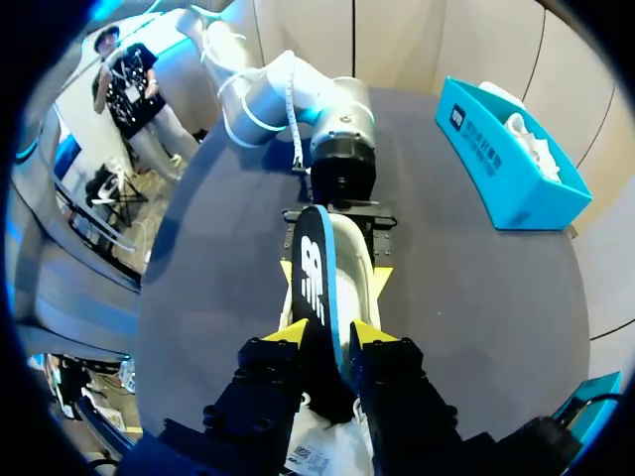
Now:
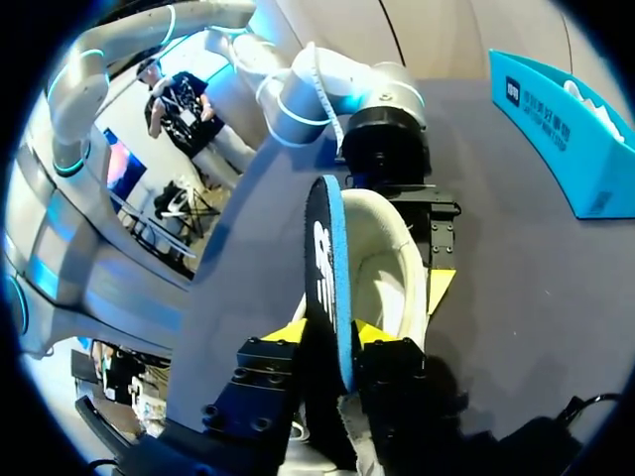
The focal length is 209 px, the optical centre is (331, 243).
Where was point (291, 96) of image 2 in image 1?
[257, 100]
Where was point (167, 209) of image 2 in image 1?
[97, 196]
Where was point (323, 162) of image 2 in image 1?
[272, 163]
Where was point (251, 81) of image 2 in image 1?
[217, 75]
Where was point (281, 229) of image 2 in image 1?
[233, 228]
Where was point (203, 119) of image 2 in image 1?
[147, 96]
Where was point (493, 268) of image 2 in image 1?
[421, 267]
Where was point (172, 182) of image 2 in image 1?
[103, 166]
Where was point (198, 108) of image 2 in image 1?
[144, 84]
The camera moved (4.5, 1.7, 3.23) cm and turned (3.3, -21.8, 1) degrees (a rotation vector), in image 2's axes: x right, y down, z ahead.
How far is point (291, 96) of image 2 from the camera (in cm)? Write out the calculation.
Match in image 1: (257, 100)
Lens distortion: too large to triangulate
Depth ≈ 24.0 cm
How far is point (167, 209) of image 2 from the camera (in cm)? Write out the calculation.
Match in image 1: (97, 196)
Lens distortion: too large to triangulate
Depth ≈ 166.9 cm
